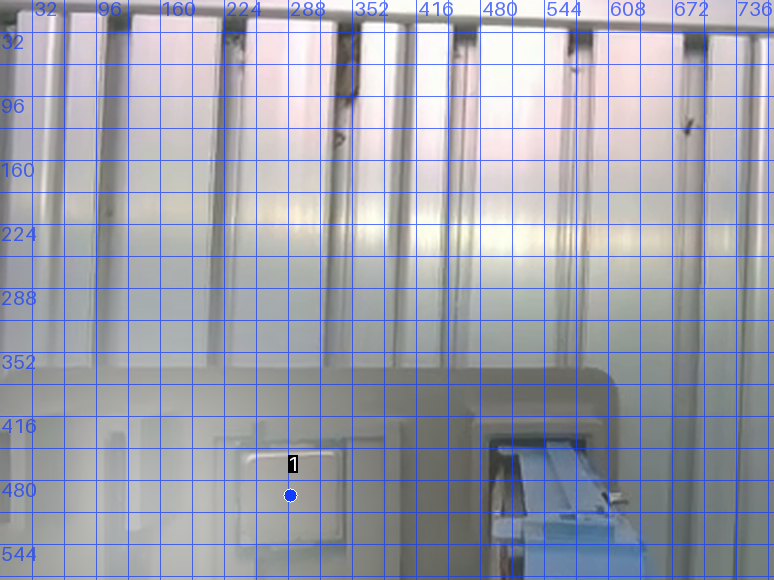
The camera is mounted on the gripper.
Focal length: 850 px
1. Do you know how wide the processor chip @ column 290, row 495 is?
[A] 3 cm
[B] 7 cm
A
